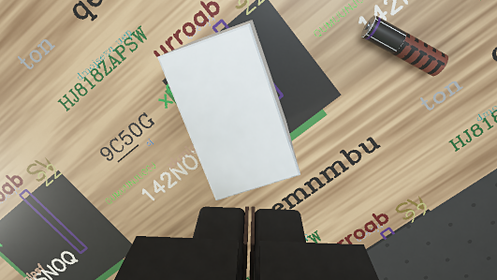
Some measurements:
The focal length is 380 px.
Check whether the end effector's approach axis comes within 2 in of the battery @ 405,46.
No.

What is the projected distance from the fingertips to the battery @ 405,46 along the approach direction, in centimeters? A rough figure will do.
Looks like 13 cm.

